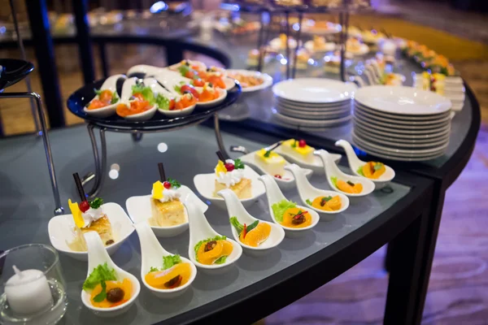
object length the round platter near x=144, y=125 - 271 millimeters
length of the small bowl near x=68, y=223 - 121 millimeters
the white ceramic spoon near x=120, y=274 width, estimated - 62 millimeters
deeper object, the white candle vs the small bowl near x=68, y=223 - the small bowl
